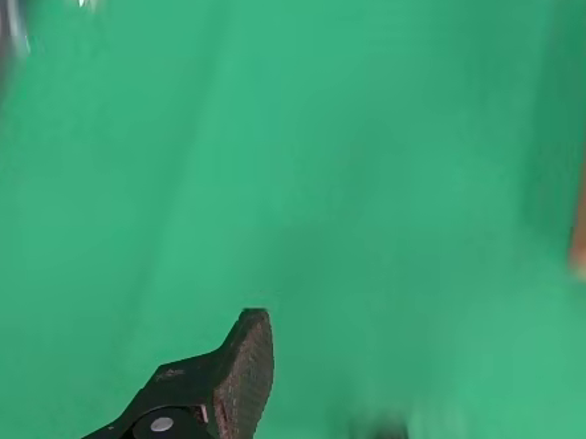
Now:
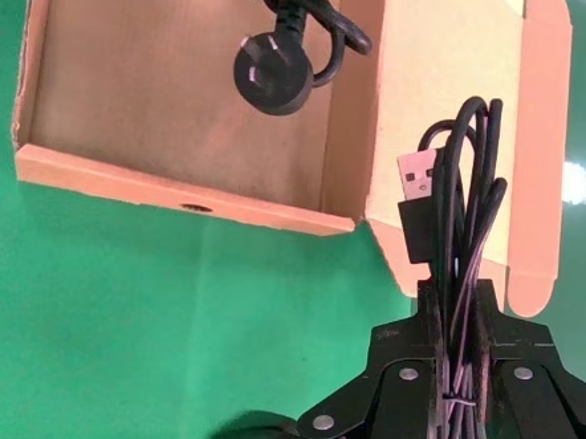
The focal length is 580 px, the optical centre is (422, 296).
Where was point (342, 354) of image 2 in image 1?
out of view
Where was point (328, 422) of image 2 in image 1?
on the gripper
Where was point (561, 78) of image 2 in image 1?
out of view
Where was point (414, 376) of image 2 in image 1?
on the gripper
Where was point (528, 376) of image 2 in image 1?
on the gripper
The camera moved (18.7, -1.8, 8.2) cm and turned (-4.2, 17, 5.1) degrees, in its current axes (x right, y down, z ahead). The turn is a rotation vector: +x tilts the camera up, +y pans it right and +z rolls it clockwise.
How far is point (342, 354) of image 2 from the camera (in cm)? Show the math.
Same point in image 1: out of view, so can't triangulate
Depth ≈ 39.4 cm
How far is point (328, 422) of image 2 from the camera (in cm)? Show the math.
Same point in image 1: it moves with the camera, so can't triangulate
Depth ≈ 10.2 cm
